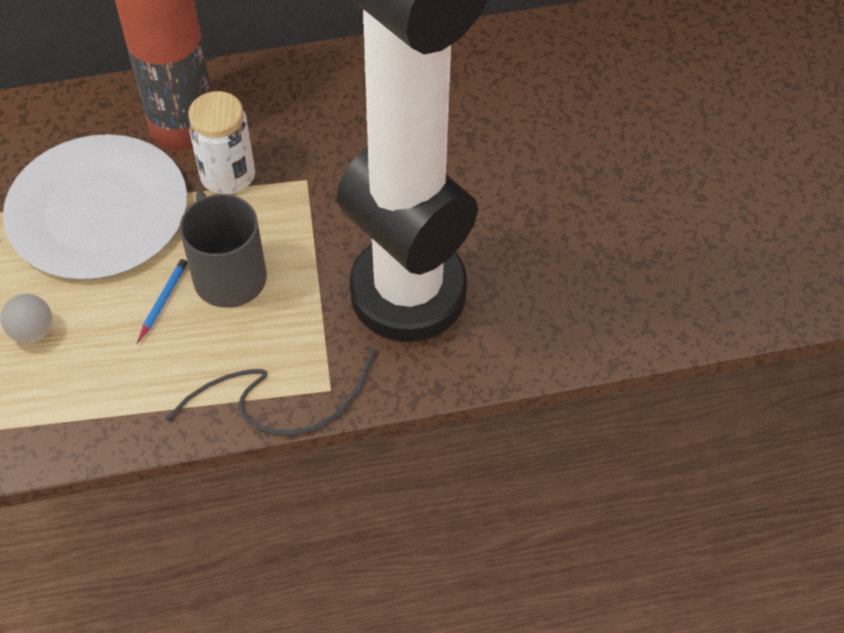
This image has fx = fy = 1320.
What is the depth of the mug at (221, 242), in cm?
152.8
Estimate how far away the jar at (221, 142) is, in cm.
155.6
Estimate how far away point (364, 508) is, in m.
2.44
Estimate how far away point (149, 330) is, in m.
1.53
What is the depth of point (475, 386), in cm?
148.7
